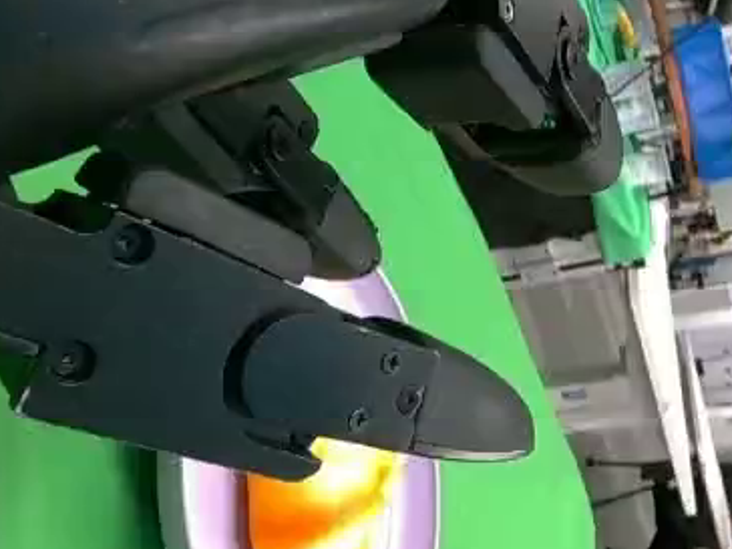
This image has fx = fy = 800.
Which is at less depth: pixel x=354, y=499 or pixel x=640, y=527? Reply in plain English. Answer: Of pixel x=354, y=499 and pixel x=640, y=527, the camera is closer to pixel x=354, y=499.
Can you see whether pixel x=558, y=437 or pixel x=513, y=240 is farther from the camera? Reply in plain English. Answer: Between pixel x=558, y=437 and pixel x=513, y=240, the greater distance from the camera belongs to pixel x=513, y=240.
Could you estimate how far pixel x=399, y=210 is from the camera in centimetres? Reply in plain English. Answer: From where the picture was taken, pixel x=399, y=210 is about 49.5 centimeters away.
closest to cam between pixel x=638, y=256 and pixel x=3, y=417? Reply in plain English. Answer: For pixel x=638, y=256 versus pixel x=3, y=417, closer to the camera is pixel x=3, y=417.
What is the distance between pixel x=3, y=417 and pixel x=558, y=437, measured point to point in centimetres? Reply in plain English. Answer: In the real scene, pixel x=3, y=417 and pixel x=558, y=437 are separated by 61.3 centimeters, point to point.
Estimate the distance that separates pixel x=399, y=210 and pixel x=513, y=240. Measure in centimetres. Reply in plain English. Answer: A straight line from pixel x=399, y=210 to pixel x=513, y=240 would be 69.4 centimeters long.
